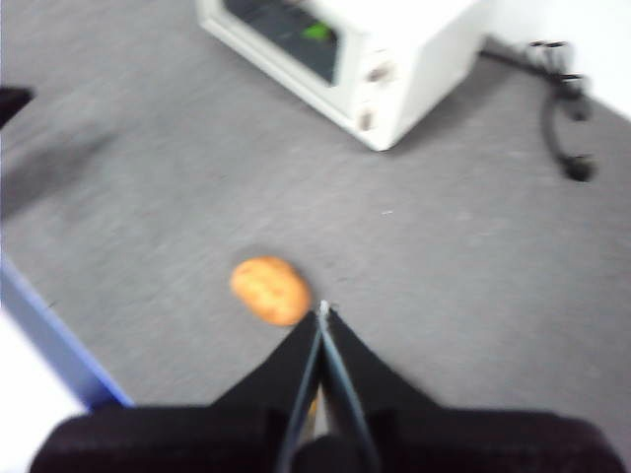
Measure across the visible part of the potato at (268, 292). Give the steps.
Physical span: about 6.5 cm
Edge pixels: (250, 310), (293, 268)
Span in the image = sqrt((293 - 250)^2 + (310 - 268)^2) = 60 px
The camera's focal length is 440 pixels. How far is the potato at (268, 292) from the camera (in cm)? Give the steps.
Distance = focal length * physical span / span in the image = 440 * 6.5 / 60 = 47.7 cm
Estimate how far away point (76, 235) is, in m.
0.534
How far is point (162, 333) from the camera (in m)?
0.489
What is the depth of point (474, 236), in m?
0.585
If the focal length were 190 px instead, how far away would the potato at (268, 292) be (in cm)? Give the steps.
Distance = focal length * physical span / span in the image = 190 * 6.5 / 60 = 20.6 cm
